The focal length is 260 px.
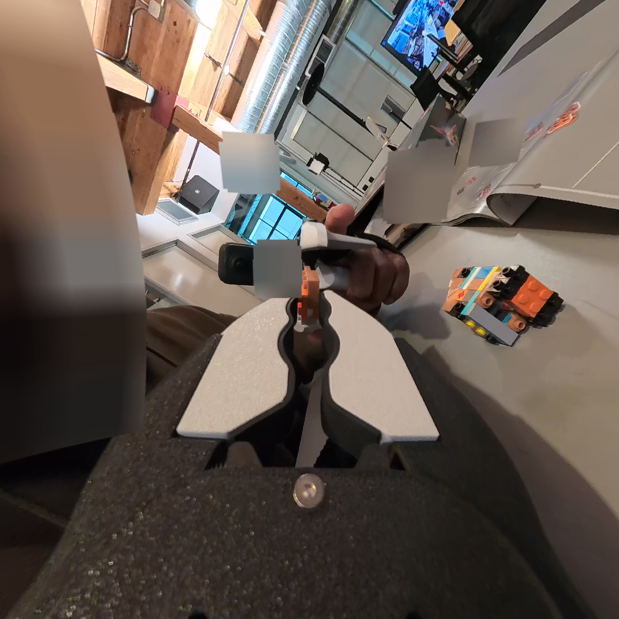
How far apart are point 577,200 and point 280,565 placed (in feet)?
0.622

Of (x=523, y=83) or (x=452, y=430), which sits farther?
(x=523, y=83)

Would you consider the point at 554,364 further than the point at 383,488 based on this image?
Yes

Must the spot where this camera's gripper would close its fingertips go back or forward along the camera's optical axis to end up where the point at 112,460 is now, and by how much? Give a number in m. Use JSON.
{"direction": "back", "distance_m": 0.087}

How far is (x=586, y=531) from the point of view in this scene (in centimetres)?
8.6

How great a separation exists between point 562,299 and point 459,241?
15.2 cm

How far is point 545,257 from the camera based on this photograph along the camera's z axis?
163mm

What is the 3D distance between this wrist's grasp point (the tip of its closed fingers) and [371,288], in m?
0.108

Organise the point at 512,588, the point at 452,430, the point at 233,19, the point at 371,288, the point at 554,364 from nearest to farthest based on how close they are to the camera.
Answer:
the point at 512,588, the point at 452,430, the point at 554,364, the point at 371,288, the point at 233,19

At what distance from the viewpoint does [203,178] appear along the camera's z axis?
4.291 metres

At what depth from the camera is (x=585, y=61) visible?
0.254 m

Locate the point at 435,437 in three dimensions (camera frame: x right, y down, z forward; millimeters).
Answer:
(31, 31, 64)

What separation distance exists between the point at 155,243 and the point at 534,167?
139.08 inches

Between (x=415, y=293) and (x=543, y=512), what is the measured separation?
214 mm

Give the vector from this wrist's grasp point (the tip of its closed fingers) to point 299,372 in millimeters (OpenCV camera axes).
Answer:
(-16, 107, 266)

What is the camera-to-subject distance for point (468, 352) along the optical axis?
173mm

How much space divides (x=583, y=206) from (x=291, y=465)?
345 mm

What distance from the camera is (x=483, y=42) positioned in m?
1.522

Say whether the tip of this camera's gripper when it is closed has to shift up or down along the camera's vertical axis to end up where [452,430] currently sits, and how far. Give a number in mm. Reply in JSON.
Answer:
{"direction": "down", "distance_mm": 39}

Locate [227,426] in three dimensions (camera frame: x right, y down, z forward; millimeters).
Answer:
(-21, 29, 65)

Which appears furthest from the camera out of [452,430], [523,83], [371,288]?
[523,83]

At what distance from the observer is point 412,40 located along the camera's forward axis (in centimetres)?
447.0

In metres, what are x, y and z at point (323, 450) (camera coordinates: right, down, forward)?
(0.014, 0.141, 0.259)

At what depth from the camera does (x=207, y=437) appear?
0.063 metres

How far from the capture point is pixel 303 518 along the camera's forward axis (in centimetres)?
4.6

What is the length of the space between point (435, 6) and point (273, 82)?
3000mm
